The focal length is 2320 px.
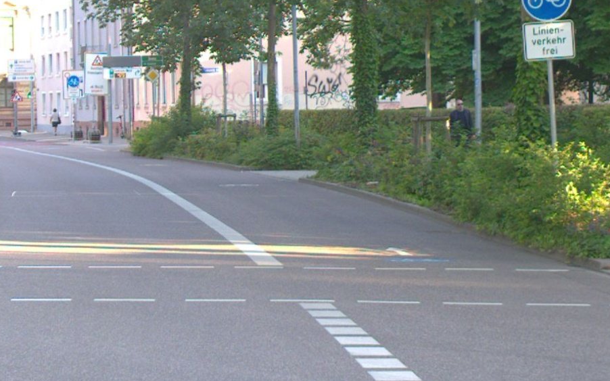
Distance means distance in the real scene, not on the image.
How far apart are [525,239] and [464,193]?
6.61m

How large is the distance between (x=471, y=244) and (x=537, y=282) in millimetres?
6164

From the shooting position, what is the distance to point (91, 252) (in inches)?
969

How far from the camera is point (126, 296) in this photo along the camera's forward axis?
1890 centimetres

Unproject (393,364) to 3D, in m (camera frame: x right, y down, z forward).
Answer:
(0.53, 1.03, 13.89)

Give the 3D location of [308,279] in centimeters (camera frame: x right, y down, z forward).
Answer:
(4, 80, 2088)

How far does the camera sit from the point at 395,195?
3847 cm

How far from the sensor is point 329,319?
1690 centimetres

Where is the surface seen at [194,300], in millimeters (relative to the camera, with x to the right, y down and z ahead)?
(-883, 873, 18546)

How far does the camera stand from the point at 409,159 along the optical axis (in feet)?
133

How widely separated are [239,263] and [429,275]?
85.6 inches

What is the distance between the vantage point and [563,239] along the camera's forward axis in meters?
25.3

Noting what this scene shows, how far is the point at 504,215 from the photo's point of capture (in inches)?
1151

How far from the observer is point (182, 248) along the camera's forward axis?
25.4 metres

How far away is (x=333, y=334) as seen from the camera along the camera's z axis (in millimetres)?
15728

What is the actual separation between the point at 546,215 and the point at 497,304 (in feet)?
25.7
